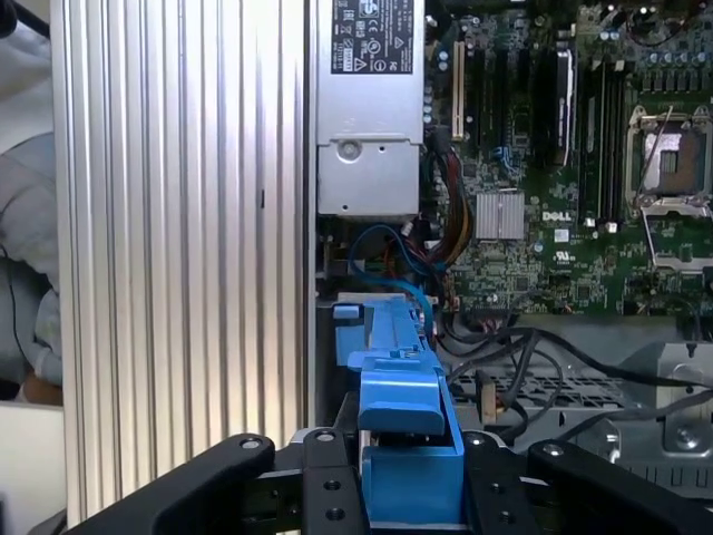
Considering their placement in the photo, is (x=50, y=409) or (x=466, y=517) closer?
(x=466, y=517)

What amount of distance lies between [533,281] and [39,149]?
25.24 inches

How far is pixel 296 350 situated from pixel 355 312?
0.186 meters

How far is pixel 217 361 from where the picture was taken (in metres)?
0.459

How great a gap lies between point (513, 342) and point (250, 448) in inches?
14.36

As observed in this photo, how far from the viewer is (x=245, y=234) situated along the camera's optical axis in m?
0.447

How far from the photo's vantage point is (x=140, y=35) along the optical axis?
0.437m

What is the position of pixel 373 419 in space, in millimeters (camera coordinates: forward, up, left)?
(106, -35, -4)

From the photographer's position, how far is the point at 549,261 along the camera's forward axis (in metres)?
0.412

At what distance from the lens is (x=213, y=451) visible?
0.103 metres

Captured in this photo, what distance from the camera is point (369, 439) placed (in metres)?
0.111

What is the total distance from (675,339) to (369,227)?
12.98 inches

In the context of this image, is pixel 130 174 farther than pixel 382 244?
Yes

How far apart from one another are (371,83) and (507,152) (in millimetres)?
180

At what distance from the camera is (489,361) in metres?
0.425

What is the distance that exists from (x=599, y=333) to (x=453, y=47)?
11.95 inches

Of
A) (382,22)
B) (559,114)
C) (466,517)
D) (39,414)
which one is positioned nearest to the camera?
(466,517)

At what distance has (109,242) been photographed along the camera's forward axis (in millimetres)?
457

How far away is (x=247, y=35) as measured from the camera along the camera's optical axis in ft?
1.422

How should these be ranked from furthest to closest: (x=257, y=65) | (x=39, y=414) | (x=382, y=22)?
(x=39, y=414) → (x=257, y=65) → (x=382, y=22)

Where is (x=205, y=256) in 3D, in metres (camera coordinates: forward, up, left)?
(0.450, 0.016, 0.155)

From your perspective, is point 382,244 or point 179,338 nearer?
point 382,244

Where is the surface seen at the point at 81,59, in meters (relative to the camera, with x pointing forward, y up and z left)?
(0.440, 0.216, 0.279)
